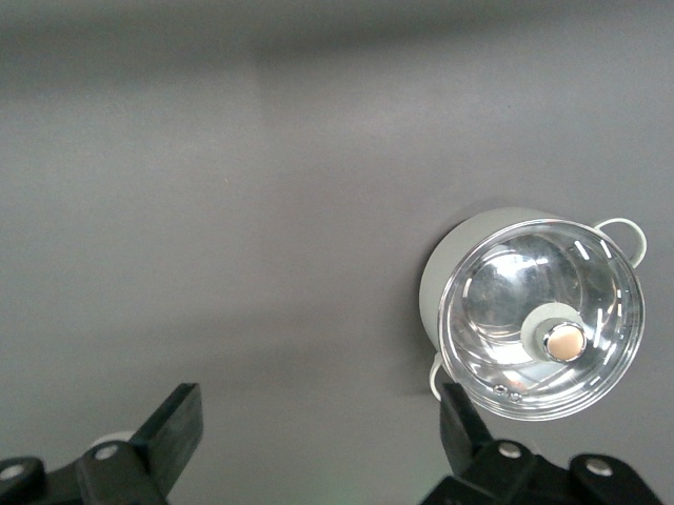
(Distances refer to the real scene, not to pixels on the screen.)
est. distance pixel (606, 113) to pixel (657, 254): 220 millimetres
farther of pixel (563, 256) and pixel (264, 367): pixel (264, 367)
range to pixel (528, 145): 562 millimetres
